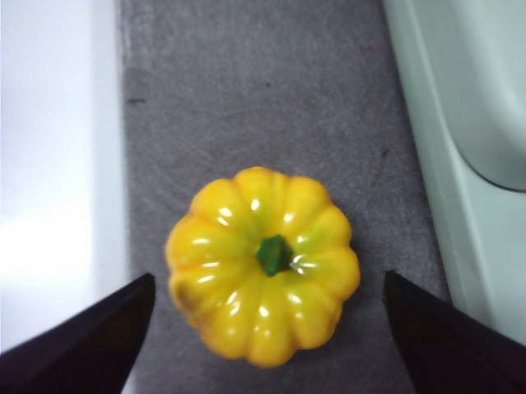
1. Judging by the image, how wide do you think the pumpkin is in millimetres? No need to be exact. Just the number.
75
2. Say how far the pumpkin at (x=263, y=264) is from the grey tabletop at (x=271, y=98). Use millimetres. No need to be exact. Just the number.
110
3. If I'm looking through this camera, how far away is the grey tabletop in millimetres? No need to be exact. Just the number.
212
